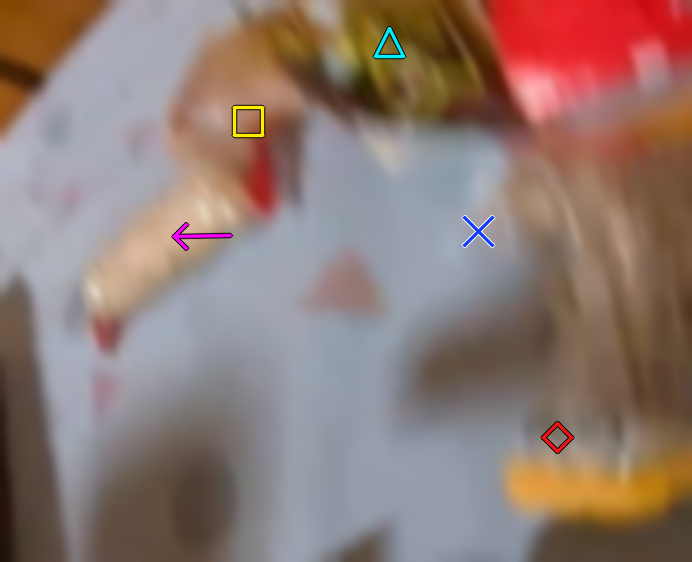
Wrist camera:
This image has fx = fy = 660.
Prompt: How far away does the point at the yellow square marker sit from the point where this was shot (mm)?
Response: 233 mm

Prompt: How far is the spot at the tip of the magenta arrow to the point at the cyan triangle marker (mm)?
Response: 104 mm

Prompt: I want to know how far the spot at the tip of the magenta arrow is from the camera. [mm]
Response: 232 mm

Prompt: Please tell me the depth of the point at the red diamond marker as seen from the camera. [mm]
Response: 121 mm

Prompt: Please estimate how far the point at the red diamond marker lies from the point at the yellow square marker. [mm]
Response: 160 mm

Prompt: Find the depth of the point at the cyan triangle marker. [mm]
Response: 182 mm

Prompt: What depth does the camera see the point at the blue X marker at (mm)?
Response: 173 mm

